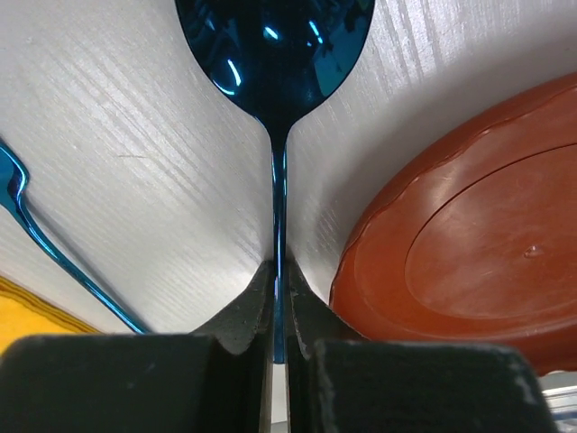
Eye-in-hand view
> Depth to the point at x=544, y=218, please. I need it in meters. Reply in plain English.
The camera sees the point at x=544, y=218 at a depth of 0.129 m.
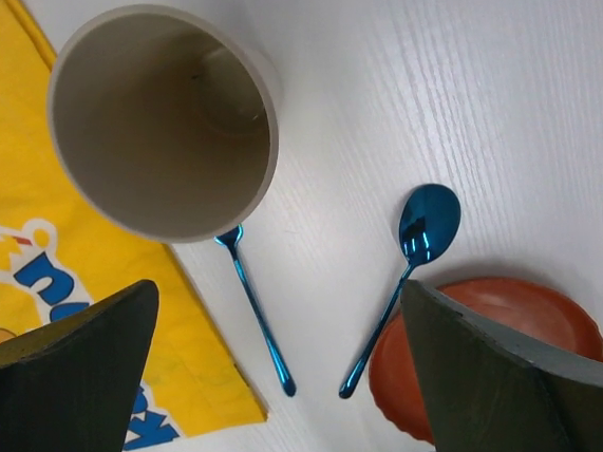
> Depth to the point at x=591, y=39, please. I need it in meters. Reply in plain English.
The camera sees the point at x=591, y=39 at a depth of 0.240 m.
